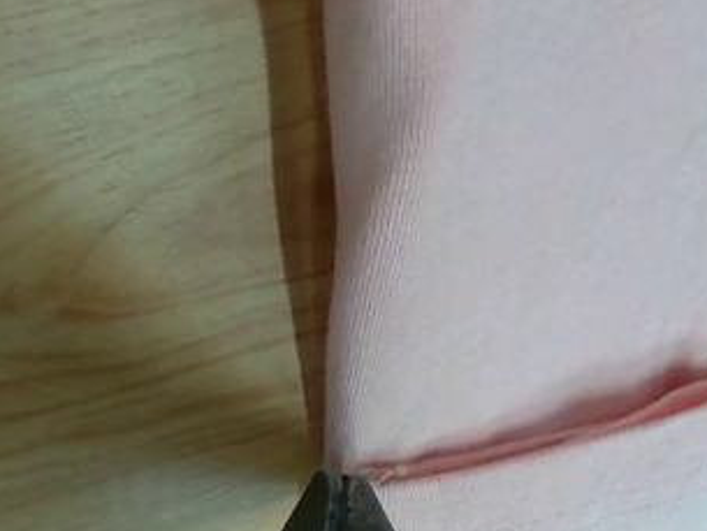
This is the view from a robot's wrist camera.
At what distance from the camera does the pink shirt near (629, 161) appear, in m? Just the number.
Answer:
0.143
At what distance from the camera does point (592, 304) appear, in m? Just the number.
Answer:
0.155
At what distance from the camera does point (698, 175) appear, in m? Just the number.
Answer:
0.155
